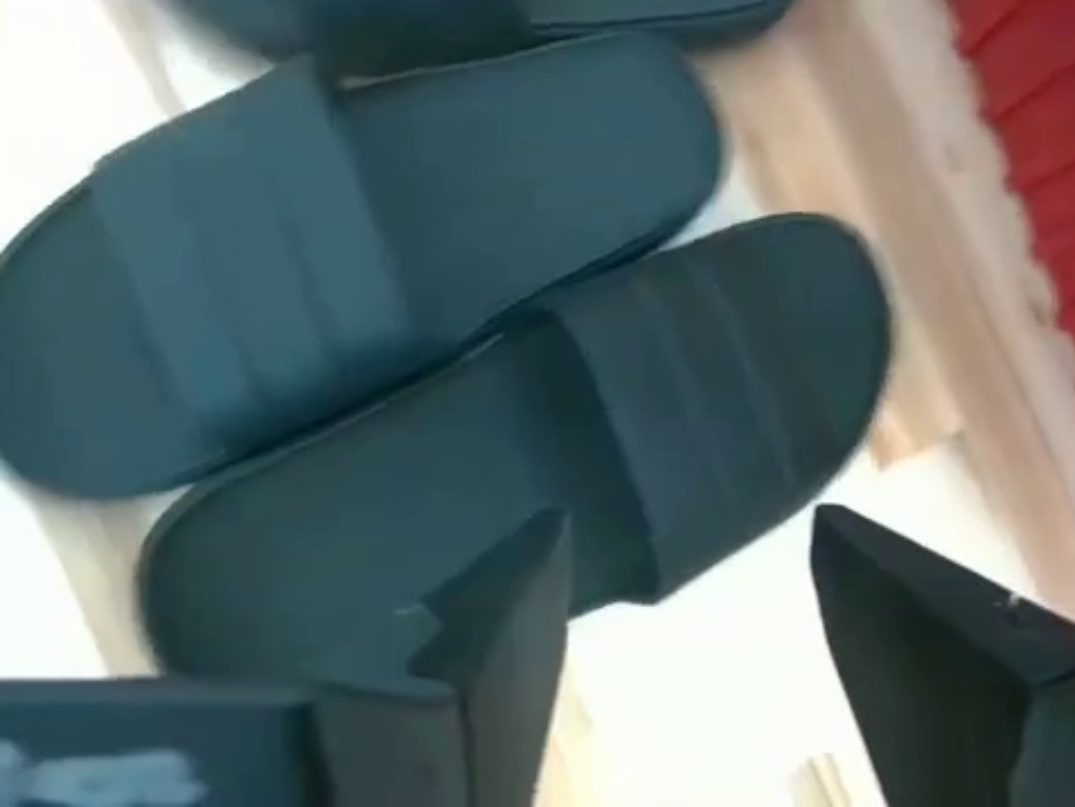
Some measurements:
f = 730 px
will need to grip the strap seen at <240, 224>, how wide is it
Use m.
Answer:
0.063 m
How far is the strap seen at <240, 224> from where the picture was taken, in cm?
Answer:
18.9 cm
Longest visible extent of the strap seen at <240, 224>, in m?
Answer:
0.091 m
